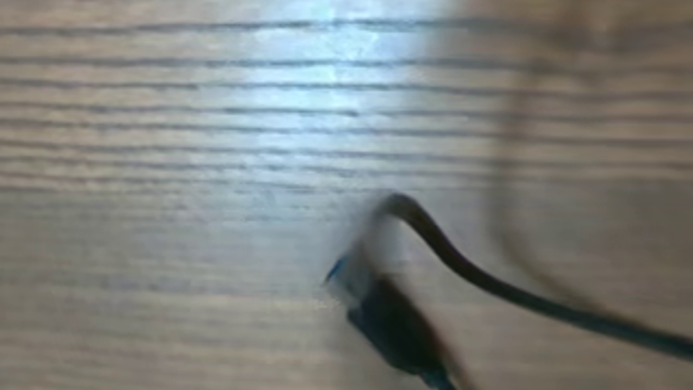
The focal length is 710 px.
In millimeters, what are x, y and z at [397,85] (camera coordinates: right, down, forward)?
(13, -29, 188)

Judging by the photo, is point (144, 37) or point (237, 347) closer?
point (144, 37)

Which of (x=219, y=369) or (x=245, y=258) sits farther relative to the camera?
(x=219, y=369)

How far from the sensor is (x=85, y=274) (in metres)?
0.251

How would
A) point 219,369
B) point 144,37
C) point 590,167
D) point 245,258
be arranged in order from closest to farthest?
point 590,167
point 144,37
point 245,258
point 219,369

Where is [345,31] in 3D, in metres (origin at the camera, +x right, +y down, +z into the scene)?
(0.000, -0.043, 0.186)

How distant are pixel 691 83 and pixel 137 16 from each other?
0.148 metres

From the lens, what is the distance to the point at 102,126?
0.221 m

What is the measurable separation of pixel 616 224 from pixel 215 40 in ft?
0.394

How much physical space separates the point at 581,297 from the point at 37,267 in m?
0.189

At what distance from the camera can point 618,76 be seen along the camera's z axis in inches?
6.75

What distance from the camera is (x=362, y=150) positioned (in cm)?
19.9

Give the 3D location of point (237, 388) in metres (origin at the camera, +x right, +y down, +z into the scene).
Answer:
(-0.039, 0.070, 0.252)

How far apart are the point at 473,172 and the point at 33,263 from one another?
16.5 centimetres

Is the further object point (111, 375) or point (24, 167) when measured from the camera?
point (111, 375)

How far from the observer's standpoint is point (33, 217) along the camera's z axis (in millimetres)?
246

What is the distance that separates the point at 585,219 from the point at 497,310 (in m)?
0.039

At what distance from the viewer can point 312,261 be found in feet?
0.720

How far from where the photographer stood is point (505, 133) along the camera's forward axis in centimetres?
18.5

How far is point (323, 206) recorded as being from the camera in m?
0.211

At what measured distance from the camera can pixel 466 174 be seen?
0.634ft

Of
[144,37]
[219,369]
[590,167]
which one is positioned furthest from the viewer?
[219,369]
